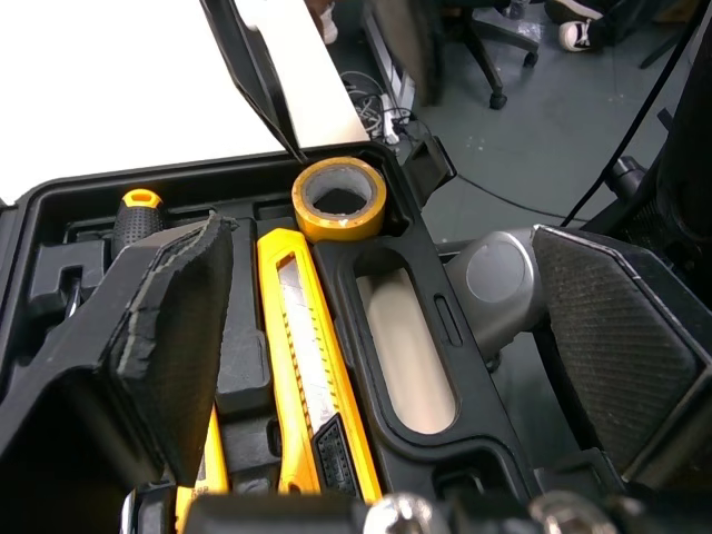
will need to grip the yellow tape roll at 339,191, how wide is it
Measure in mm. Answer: 48 mm.
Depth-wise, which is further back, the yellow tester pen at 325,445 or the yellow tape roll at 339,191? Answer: The yellow tape roll.
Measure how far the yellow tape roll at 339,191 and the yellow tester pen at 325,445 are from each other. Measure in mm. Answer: 132 mm.
